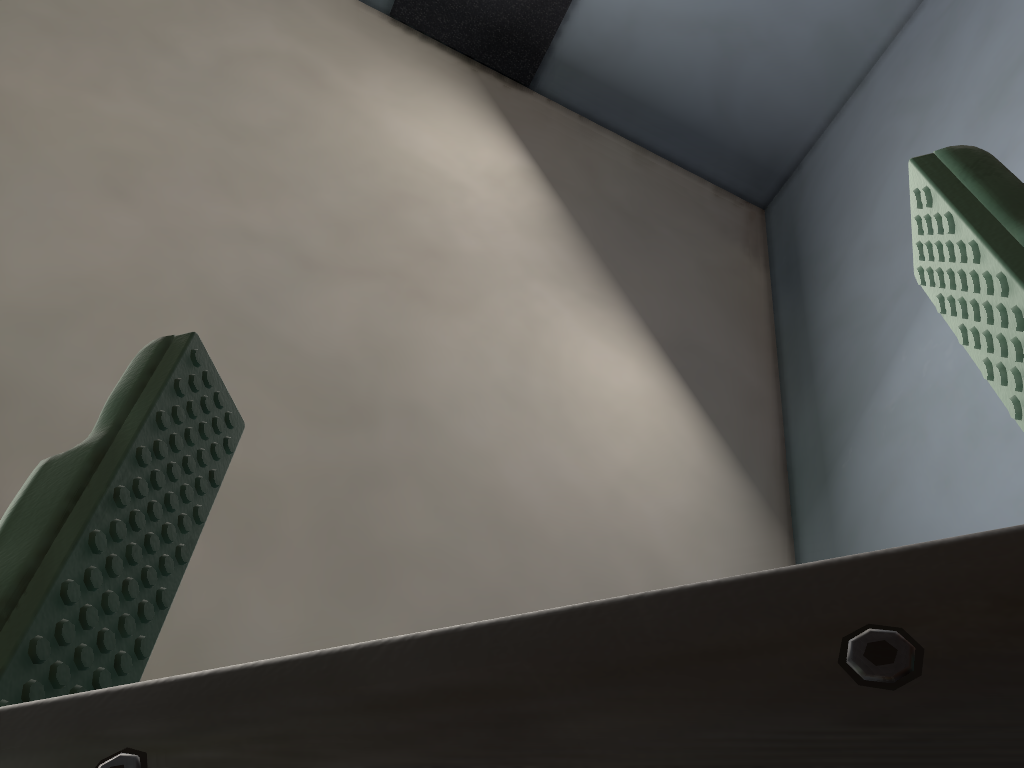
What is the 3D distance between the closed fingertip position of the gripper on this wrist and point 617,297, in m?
2.829

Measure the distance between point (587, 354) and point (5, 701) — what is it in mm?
2608

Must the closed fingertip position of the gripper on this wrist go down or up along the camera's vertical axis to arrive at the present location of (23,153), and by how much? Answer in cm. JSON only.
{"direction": "up", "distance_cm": 52.8}

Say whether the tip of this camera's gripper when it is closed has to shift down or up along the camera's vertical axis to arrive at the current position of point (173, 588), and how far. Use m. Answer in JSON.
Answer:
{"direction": "down", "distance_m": 0.041}

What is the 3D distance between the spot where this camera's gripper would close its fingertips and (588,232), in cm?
303.5

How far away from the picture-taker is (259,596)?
1.763 m

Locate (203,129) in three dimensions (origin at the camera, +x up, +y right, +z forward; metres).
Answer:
(0.691, -0.838, 2.631)

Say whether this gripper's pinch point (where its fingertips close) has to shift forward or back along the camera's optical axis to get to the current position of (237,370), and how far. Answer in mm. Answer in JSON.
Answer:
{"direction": "forward", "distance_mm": 1953}

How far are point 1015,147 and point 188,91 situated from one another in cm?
217.4

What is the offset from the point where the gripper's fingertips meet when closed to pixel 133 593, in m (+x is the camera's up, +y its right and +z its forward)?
(-0.039, -0.053, -0.030)

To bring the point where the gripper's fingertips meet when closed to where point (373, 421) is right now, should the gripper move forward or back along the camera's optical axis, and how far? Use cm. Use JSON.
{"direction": "forward", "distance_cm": 202.3}

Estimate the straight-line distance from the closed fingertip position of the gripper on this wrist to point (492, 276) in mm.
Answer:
2612

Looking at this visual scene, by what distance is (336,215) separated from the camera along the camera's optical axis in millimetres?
2627

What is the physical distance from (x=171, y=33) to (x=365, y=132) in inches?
24.86

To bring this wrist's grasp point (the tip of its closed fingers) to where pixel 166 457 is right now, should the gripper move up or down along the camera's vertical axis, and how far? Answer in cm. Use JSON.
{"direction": "down", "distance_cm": 2.3}

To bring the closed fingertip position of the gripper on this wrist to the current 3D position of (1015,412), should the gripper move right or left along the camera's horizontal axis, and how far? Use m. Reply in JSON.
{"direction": "right", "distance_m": 0.054}

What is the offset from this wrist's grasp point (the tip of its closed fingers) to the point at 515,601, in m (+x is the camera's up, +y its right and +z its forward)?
(-0.463, 0.002, 1.853)

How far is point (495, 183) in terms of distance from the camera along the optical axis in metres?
3.097

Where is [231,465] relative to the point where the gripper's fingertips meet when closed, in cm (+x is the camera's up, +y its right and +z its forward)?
(-17.5, -56.4, 177.8)

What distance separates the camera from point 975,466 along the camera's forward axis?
1.977 meters
